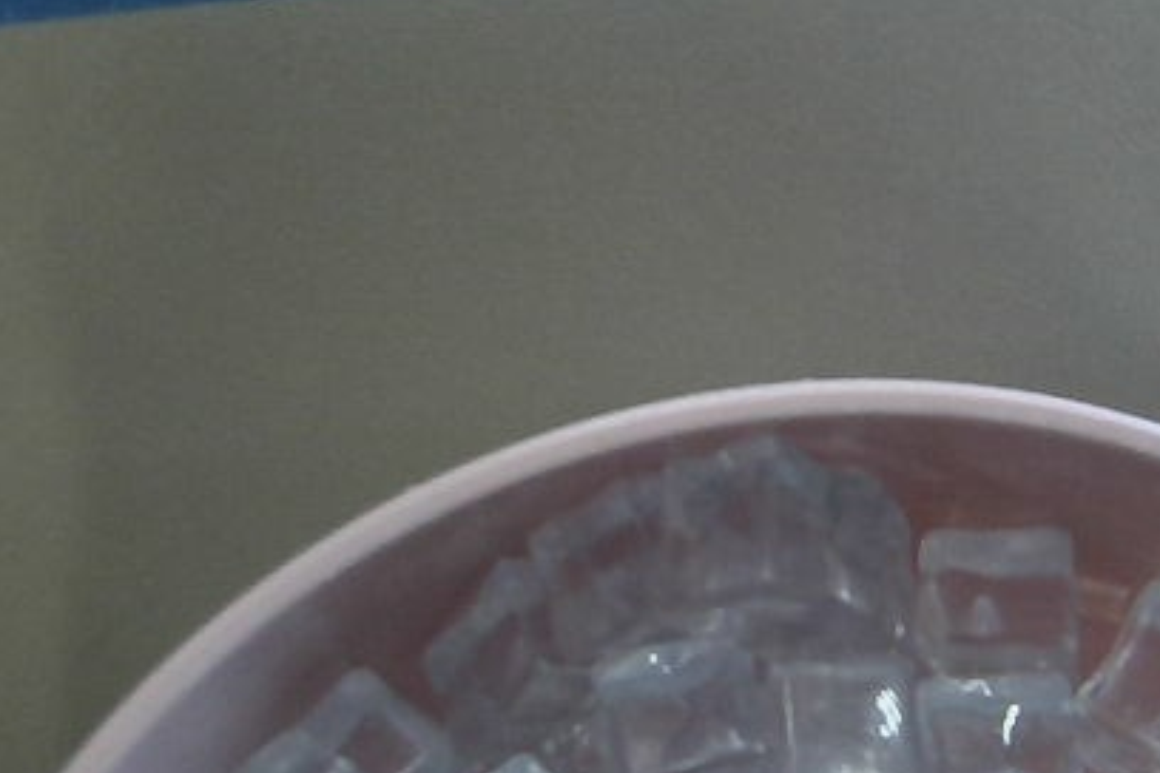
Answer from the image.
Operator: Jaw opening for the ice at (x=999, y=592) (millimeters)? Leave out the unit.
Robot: 23
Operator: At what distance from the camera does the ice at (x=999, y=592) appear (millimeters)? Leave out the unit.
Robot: 184
